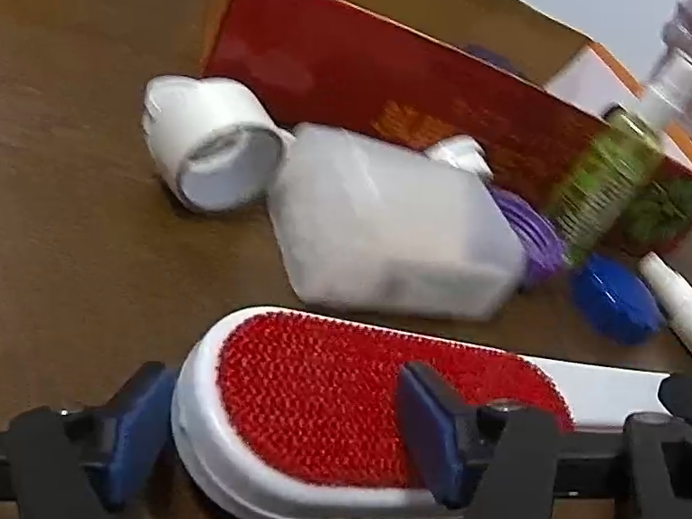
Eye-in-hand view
The purple lid — depth, in centimetres? Tell me briefly. Close to 29.7 cm.
Looking at the picture, what's the actual width of the white tape roll at (x=219, y=149), in centimetres? Answer in a sentence. I'd put it at 5.1 cm.
Of the two, the red cardboard box and the white tape roll at (x=219, y=149), which one is farther back? Answer in a sentence. My answer is the red cardboard box.
